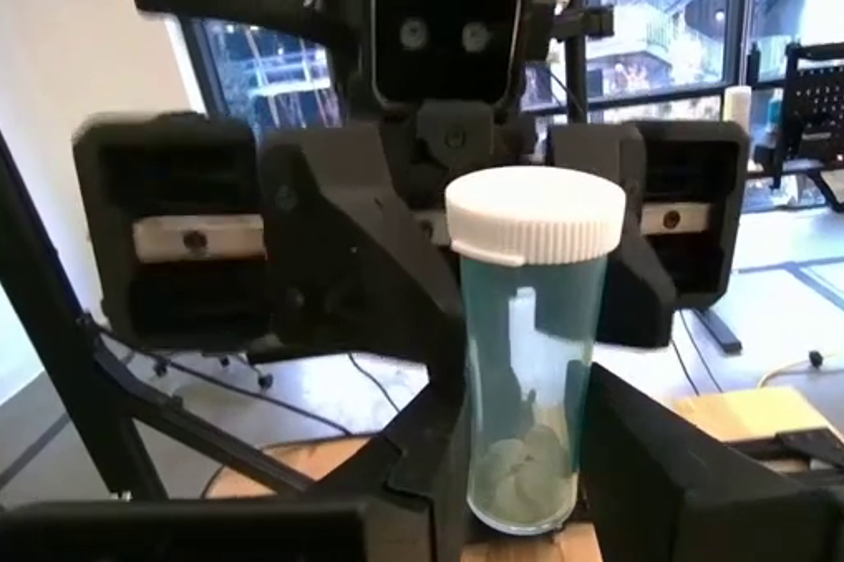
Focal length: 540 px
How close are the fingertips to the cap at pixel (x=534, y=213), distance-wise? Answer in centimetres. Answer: Approx. 4.3cm.
